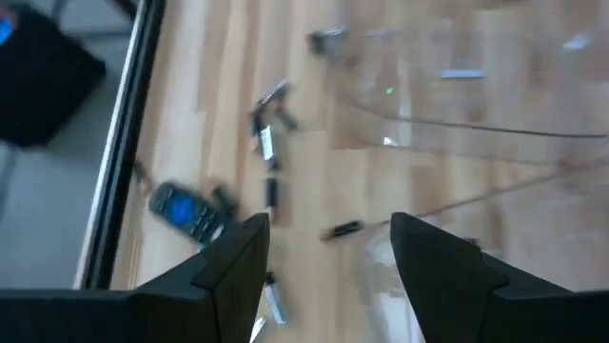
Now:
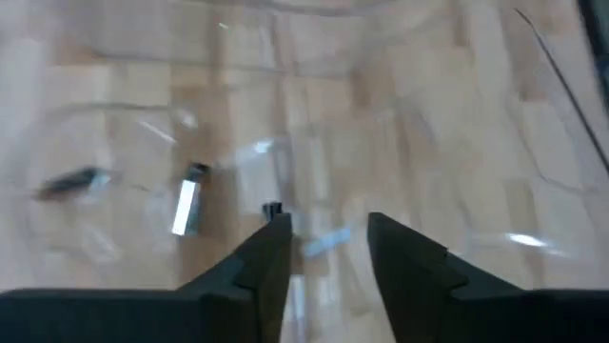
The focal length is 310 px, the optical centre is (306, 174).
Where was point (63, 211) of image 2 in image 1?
[336, 250]
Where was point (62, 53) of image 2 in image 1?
[337, 140]
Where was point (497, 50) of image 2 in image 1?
out of view
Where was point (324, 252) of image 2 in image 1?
hidden
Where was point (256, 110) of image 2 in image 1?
[476, 189]
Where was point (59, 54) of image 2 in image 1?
[336, 140]
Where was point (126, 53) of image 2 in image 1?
[378, 140]
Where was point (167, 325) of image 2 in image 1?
on the gripper
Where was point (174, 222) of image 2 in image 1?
hidden
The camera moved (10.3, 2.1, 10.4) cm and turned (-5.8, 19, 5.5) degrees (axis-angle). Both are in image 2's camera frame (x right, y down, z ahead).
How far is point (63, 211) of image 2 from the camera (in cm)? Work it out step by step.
In image 1: (336, 250)
Lens distortion: small
Without the rotation = (336, 250) rotated by (5.8, -19, -5.5) degrees = (238, 220)
Shift in x = 238 − 63 = 175 px
Pixels from centre = 238 − 306 = -68 px
Depth = (focal length × move right − pixels from centre × move ahead) ÷ shift = (310 × 10.3 − (-68) × 10.4) ÷ 175 = (3193 − (-707.2)) ÷ 175 = 3900.2 ÷ 175 = 22.3 cm
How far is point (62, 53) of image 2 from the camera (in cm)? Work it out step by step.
In image 1: (337, 140)
Lens distortion: small
Without the rotation = (337, 140) rotated by (5.8, -19, -5.5) degrees = (227, 108)
Shift in x = 227 − 62 = 165 px
Pixels from centre = 227 − 306 = -79 px
Depth = (focal length × move right − pixels from centre × move ahead) ÷ shift = (310 × 10.3 − (-79) × 10.4) ÷ 165 = (3193 − (-821.6)) ÷ 165 = 4014.6 ÷ 165 = 24.3 cm
